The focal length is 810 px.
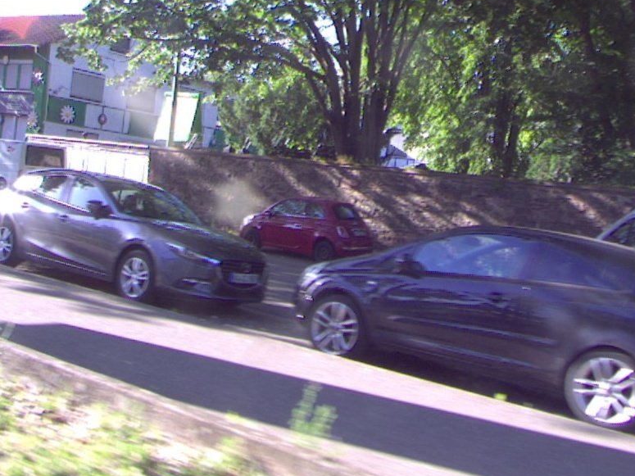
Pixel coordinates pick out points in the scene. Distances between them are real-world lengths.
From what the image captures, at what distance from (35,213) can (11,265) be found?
34.0 inches

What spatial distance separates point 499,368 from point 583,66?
14.6 m

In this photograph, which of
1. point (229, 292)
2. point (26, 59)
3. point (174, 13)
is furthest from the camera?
point (26, 59)

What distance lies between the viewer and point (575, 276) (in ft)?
21.6

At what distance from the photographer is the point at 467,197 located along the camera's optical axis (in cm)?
1976

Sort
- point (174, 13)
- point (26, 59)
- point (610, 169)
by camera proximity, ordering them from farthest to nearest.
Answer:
point (26, 59) → point (174, 13) → point (610, 169)

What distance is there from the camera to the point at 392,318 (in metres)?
7.20

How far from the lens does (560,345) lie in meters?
6.41

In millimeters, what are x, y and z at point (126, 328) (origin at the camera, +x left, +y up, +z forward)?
(1617, -731, 6923)

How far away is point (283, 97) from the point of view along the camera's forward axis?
2865 centimetres

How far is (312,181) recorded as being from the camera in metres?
22.5

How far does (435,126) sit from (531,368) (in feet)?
107

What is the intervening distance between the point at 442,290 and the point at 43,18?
47.0 m

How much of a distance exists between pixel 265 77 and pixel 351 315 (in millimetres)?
20492

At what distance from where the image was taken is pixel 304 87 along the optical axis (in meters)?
24.7

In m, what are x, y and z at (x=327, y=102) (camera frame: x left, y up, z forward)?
(-0.36, 4.71, 28.89)

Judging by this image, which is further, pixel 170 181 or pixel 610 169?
pixel 170 181

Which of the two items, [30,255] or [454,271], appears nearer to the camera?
[454,271]

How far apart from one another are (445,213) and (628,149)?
4550mm

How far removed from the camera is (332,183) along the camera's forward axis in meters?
22.1

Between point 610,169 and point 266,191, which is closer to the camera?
point 610,169

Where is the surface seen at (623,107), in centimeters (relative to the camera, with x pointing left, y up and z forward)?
(-720, 296, 1884)

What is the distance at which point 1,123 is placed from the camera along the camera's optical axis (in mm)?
43454
